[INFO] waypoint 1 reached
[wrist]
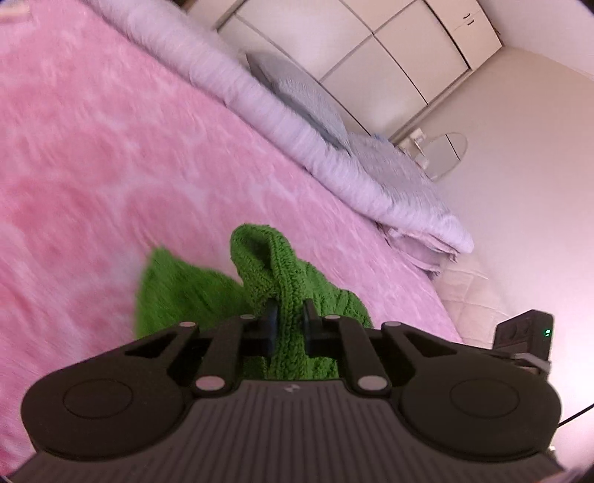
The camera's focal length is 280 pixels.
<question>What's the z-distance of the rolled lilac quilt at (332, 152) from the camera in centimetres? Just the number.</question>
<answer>81</answer>
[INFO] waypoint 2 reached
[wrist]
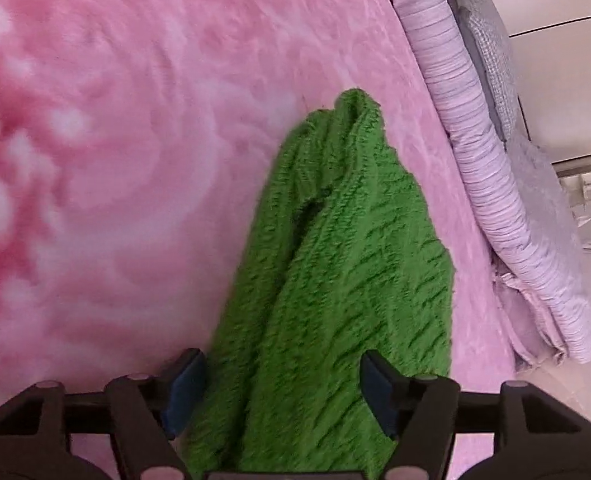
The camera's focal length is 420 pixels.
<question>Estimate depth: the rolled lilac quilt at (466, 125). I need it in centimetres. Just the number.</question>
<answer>79</answer>
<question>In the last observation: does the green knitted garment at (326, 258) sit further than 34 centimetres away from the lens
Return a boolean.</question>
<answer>false</answer>
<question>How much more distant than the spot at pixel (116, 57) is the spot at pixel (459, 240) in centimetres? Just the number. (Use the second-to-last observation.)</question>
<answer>65</answer>
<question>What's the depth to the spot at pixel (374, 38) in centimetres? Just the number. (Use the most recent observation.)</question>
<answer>54</answer>
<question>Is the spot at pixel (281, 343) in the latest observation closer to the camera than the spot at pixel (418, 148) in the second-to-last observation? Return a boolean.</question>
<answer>true</answer>
